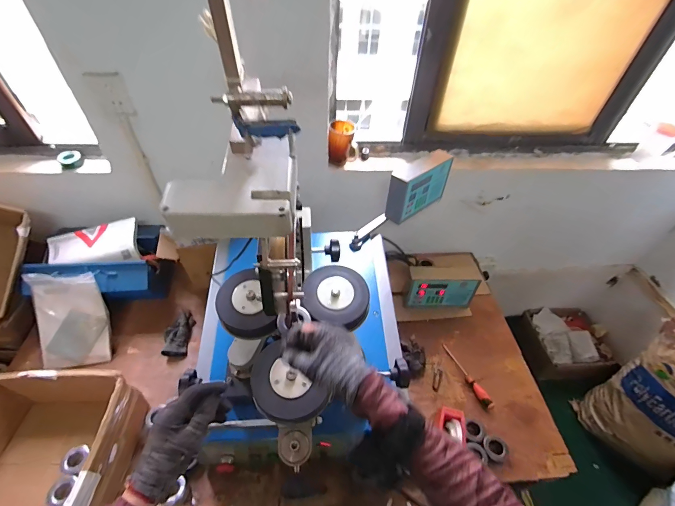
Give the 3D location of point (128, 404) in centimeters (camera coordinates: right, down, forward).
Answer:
(-50.0, 36.3, 76.5)

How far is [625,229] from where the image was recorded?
4.456ft

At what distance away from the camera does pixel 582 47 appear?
37.07 inches

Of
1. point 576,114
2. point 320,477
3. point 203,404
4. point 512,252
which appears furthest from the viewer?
point 512,252

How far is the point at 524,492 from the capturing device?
1.188 meters

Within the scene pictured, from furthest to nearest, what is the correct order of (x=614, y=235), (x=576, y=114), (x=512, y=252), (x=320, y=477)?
(x=512, y=252), (x=614, y=235), (x=576, y=114), (x=320, y=477)

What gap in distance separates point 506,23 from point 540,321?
1.337m

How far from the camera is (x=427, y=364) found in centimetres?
99.0

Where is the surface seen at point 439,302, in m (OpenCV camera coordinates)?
(0.348, 0.170, 1.107)

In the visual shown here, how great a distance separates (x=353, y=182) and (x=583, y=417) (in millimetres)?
1453

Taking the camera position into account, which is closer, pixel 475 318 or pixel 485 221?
pixel 475 318

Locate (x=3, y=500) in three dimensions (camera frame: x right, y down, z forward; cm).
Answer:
(-75.5, 56.0, 71.1)

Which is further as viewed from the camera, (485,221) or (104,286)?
(485,221)

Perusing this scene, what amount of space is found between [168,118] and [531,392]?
1279 mm

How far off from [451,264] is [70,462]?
1.183m

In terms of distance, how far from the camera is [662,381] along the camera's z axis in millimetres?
1145

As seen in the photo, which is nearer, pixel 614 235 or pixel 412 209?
pixel 412 209

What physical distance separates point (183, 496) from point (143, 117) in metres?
0.943

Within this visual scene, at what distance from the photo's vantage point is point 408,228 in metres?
1.233

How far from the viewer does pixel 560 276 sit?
1.555 metres

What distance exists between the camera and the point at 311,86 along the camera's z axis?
0.871 meters

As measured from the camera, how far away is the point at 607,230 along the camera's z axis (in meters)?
1.389

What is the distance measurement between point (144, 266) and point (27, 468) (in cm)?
55.3
